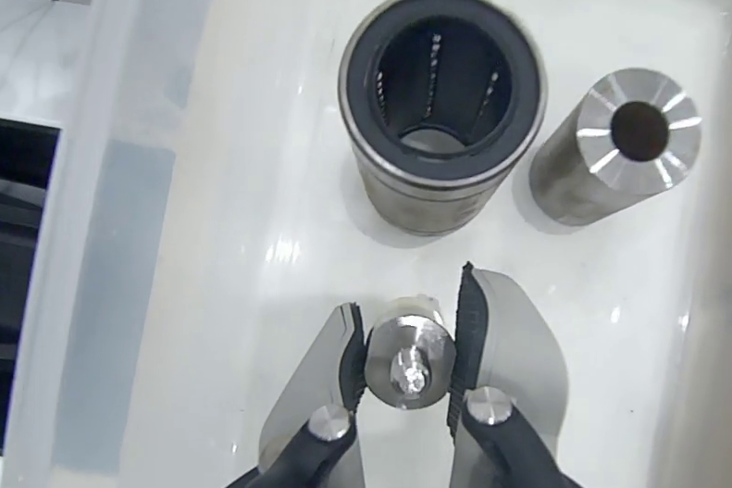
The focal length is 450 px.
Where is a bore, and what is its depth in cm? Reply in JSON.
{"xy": [642, 131], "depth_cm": 13.1}
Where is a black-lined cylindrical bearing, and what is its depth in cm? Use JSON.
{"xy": [440, 115], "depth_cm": 15.5}
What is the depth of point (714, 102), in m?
0.18
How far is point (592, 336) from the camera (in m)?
0.18
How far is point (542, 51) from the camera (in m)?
0.18
